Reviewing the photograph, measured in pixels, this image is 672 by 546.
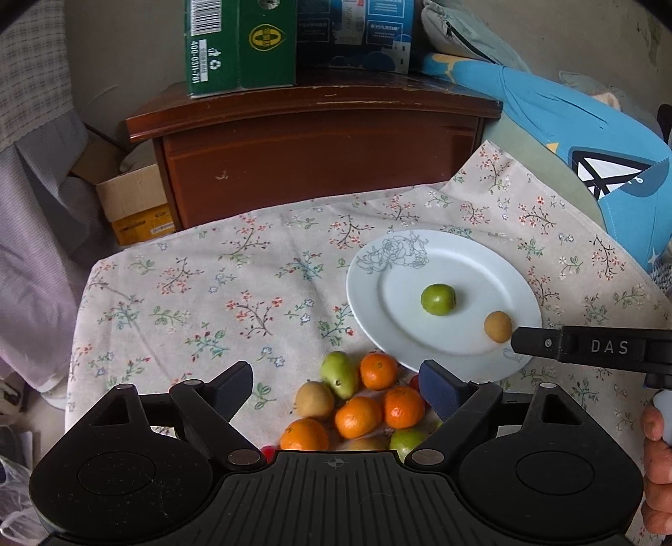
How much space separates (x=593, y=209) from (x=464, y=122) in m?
0.217

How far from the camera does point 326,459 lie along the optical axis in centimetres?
6.0

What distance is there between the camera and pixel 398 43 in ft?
1.379

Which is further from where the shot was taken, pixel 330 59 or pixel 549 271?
pixel 330 59

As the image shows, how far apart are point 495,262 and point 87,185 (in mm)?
593

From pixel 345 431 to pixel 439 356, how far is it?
10.2 cm

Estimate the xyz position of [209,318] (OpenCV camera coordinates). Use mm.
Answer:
(-118, 26, 273)

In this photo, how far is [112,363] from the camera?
22.8 cm

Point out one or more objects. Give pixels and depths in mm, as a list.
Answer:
- white plate [390,289]: 300 mm
- cardboard box [134,201]: 404 mm
- green pear [339,373]: 217 mm
- dark wooden cabinet [311,142]: 336 mm
- green carton [239,42]: 221 mm
- yellowish pear [314,399]: 202 mm

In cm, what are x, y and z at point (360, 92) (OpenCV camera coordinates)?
(2.6, -21.7, 29.5)

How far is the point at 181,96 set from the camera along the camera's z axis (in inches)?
11.17

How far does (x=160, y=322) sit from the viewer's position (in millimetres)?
266

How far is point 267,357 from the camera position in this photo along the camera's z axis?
0.249 meters

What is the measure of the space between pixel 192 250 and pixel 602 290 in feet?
1.595

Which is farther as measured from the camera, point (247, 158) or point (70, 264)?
point (70, 264)

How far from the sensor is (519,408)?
0.267 feet

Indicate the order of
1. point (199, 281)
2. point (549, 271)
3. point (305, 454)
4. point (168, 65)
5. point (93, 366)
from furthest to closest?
point (168, 65) → point (549, 271) → point (199, 281) → point (93, 366) → point (305, 454)

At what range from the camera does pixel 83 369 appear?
215mm
